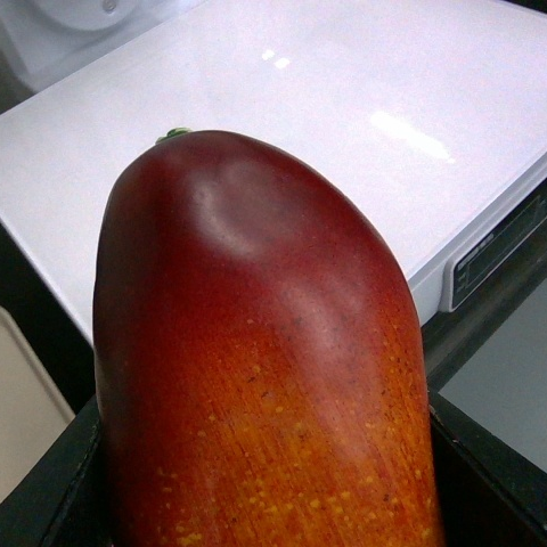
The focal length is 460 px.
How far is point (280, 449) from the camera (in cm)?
6.1
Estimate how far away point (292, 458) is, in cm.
6.1
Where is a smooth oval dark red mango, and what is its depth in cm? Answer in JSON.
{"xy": [261, 392], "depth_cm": 6.3}
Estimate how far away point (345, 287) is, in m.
0.071
